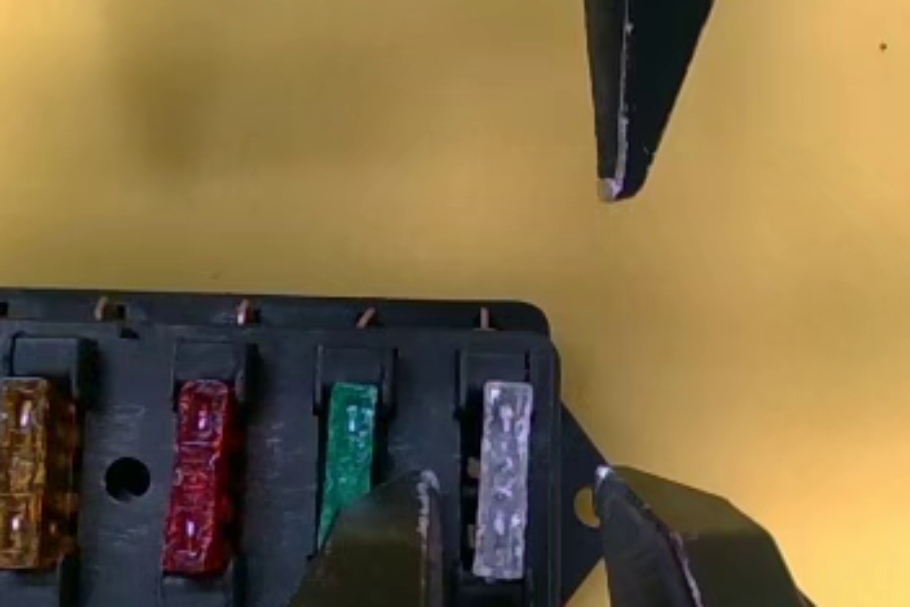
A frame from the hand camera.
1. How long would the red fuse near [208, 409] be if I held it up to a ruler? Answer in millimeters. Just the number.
22
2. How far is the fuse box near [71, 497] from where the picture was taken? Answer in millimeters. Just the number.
114
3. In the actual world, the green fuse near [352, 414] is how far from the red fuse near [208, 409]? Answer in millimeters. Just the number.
16
